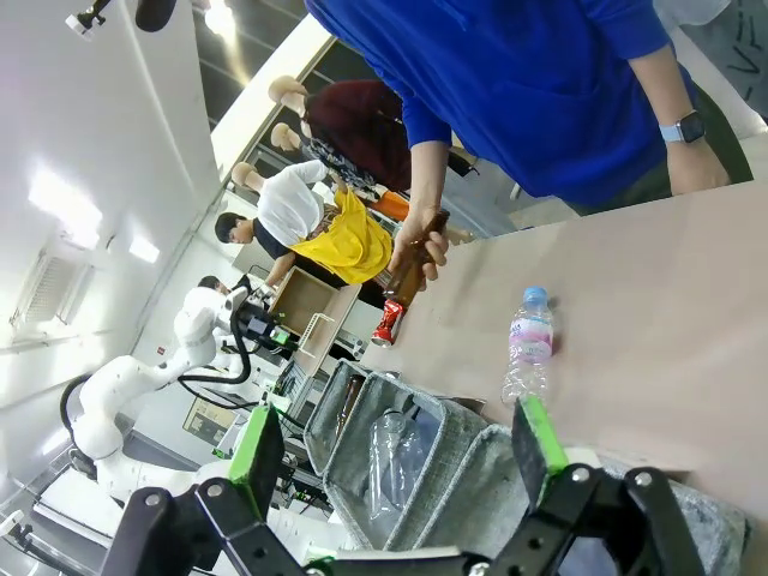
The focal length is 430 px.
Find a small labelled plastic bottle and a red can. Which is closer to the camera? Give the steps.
Small labelled plastic bottle: pixel (532, 324), depth ≈ 50.3 cm
Red can: pixel (385, 333), depth ≈ 103.9 cm
Comparison: 50.3 < 103.9
Answer: small labelled plastic bottle
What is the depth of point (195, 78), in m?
3.003
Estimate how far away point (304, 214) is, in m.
2.453
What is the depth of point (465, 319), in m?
0.775
